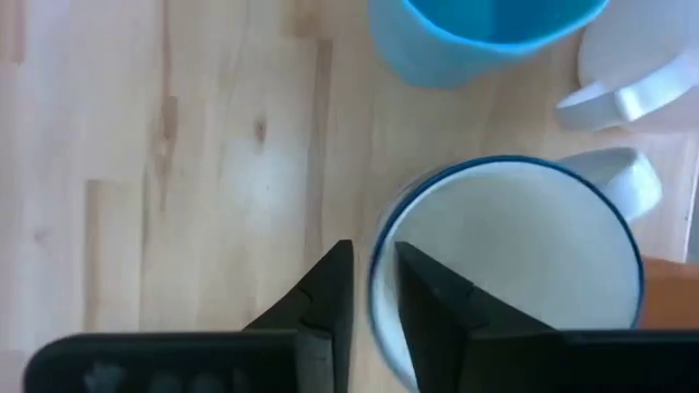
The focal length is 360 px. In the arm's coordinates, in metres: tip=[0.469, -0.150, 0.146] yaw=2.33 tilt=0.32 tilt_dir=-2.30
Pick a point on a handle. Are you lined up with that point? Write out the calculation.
Handle: pixel (597, 108)
Going straight down, the gripper lands at: (370, 220)
Error right in the picture ~ 0.091 m
Error up in the picture ~ 0.053 m
Picture right, in the arm's axes = (cos(yaw), sin(yaw)) = (cos(2.33), sin(2.33)) = (-0.688, 0.725)
Picture up, in the arm's axes = (-sin(yaw), cos(yaw)) = (-0.725, -0.688)
Move = error right * picture right + error up * picture up = 0.091 * (-0.688, 0.725) + 0.053 * (-0.725, -0.688) = (-0.101, 0.030) m
Goal = tip + move = (0.469, -0.150) + (-0.101, 0.030) = (0.368, -0.120) m
Distance to move = sqrt((-0.101)**2 + 0.030**2) = 0.105 m
Lined up (within 0.02 m)? 0.105 >= 0.02, so no
